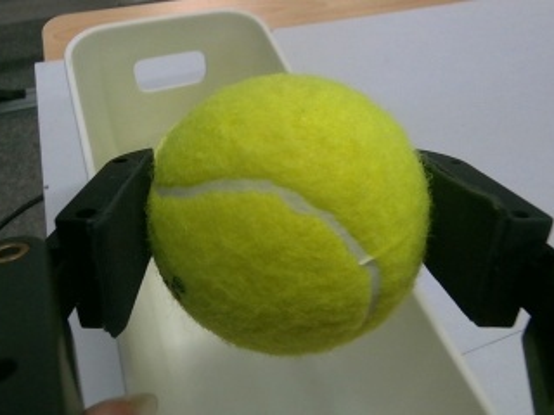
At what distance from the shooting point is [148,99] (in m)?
0.219

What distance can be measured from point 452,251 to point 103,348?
17.9cm

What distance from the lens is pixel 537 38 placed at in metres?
0.386

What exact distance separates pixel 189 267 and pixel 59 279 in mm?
26

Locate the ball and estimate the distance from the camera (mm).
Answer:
[289, 211], 75 mm

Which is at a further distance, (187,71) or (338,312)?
(187,71)

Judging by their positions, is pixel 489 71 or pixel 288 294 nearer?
pixel 288 294

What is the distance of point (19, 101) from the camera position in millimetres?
1154

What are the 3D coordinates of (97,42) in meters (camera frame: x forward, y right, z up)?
(0.182, -0.089, 0.082)

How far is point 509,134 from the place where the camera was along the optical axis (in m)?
0.308

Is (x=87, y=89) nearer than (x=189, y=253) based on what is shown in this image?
No

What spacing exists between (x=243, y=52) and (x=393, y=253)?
0.535 ft

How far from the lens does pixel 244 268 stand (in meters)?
0.077

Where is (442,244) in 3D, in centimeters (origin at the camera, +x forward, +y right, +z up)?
(9.9, 4.2, -1.0)

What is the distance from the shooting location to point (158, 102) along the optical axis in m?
0.224

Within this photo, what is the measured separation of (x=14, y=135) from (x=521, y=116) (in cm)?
126.0

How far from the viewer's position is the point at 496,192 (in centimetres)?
8.6

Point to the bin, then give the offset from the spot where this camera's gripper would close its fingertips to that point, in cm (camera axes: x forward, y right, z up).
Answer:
(168, 52), offset (9.6, -5.9, 8.1)

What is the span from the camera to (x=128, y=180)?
8.8 cm
